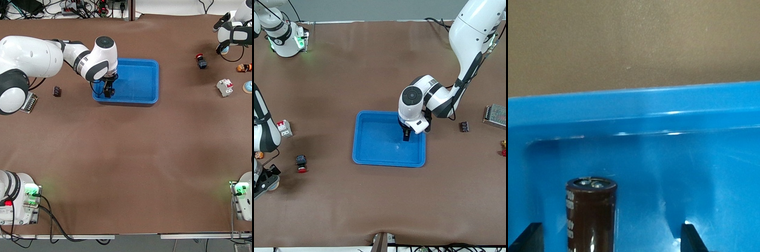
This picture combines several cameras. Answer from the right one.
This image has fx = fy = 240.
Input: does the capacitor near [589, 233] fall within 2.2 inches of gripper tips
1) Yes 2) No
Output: 1
